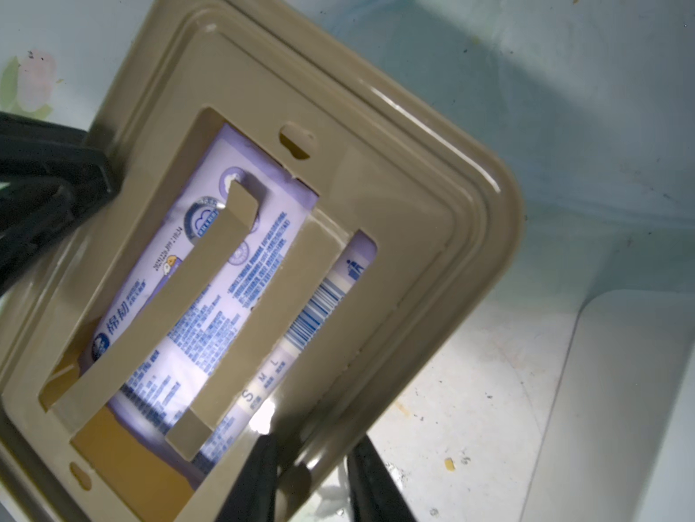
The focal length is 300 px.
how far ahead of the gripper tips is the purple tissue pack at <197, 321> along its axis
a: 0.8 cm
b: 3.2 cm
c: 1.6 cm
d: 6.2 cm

b: 3.2 cm

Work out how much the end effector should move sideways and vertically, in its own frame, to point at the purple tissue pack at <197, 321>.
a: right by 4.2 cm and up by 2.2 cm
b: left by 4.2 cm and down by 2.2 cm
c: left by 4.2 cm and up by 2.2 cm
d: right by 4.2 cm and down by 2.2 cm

c: left by 4.2 cm and up by 2.2 cm

